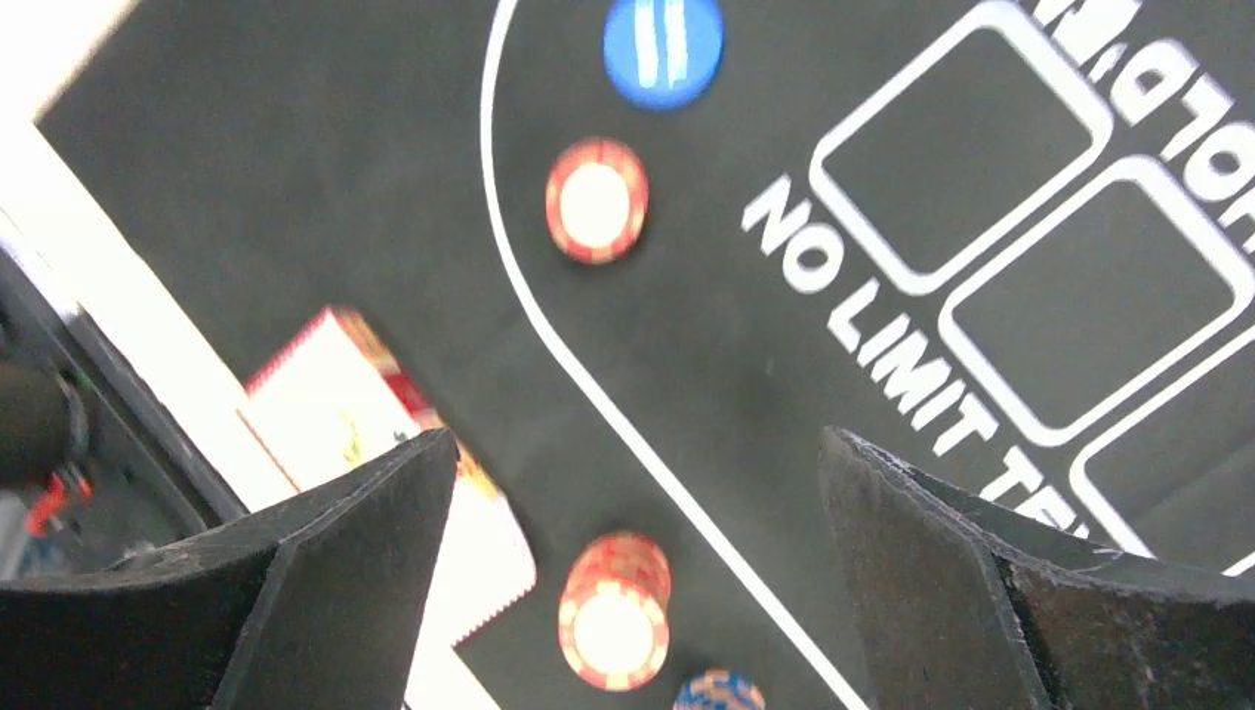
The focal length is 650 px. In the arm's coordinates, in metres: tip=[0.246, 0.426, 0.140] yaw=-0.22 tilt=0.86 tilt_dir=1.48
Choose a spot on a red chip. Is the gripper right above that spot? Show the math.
Red chip: at (598, 188)
Going straight down, the gripper lands at: (677, 437)
Error right in the image ≈ -0.029 m
Error up in the image ≈ 0.099 m
Image right, in the arm's axes = (cos(yaw), sin(yaw)) = (cos(-0.22), sin(-0.22)) = (0.976, -0.218)
Image up, in the arm's axes = (-sin(yaw), cos(yaw)) = (0.218, 0.976)
Move = error right × image right + error up × image up = -0.029 × (0.976, -0.218) + 0.099 × (0.218, 0.976) = (-0.007, 0.103) m
Goal = tip + move = (0.246, 0.426) + (-0.007, 0.103) = (0.239, 0.529) m
Distance to move = √((-0.007)² + 0.103²) = 0.103 m
Lined up (within 0.02 m)? 0.103 ≥ 0.02, so no
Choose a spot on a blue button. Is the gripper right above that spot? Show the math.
Blue button: at (665, 33)
Going straight down, the gripper lands at: (677, 437)
Error right in the image ≈ -0.003 m
Error up in the image ≈ 0.163 m
Image right, in the arm's axes = (cos(yaw), sin(yaw)) = (cos(-0.22), sin(-0.22)) = (0.976, -0.218)
Image up, in the arm's axes = (-sin(yaw), cos(yaw)) = (0.218, 0.976)
Move = error right × image right + error up × image up = -0.003 × (0.976, -0.218) + 0.163 × (0.218, 0.976) = (0.033, 0.160) m
Goal = tip + move = (0.246, 0.426) + (0.033, 0.160) = (0.279, 0.586) m
Distance to move = √(0.033² + 0.160²) = 0.163 m
Lined up (within 0.02 m)? 0.163 ≥ 0.02, so no
